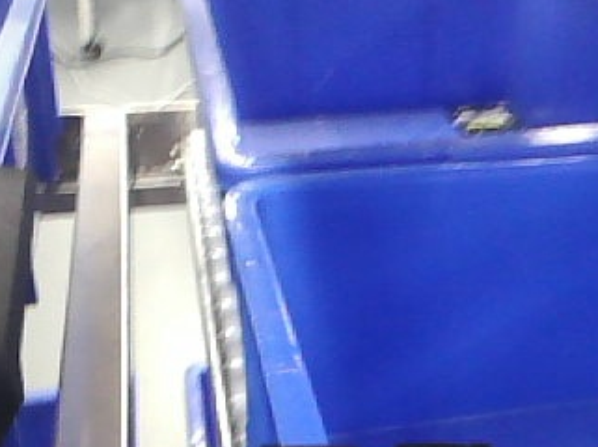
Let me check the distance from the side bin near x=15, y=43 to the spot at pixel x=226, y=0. 30.9cm
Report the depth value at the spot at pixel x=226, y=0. 87.2cm
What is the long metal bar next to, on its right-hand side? A silvery, ridged strip runs along to the right of the bar, beside the blue bins.
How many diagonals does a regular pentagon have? A regular pentagon has five diagonals.
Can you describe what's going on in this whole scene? The view is a blurry close-up of glossy blue bins or panels with raised rims, filling most of the right side. On the left, a long metal bar runs over a pale surface, with a dark object at the edge. The blue surfaces in view look mostly bare.
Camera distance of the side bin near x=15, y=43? 59.9cm
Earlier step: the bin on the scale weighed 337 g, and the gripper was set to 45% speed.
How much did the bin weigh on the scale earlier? 337 g
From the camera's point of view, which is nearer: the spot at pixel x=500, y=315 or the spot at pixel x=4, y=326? the spot at pixel x=4, y=326
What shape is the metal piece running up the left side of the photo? A long, straight bar
